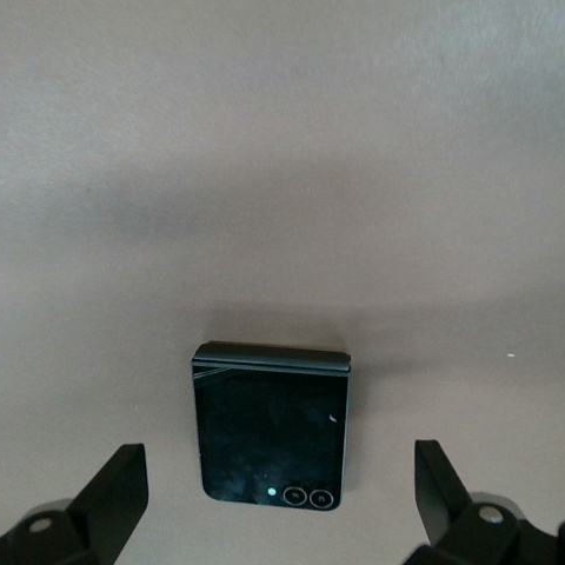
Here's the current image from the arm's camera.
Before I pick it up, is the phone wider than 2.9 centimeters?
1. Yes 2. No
1. Yes
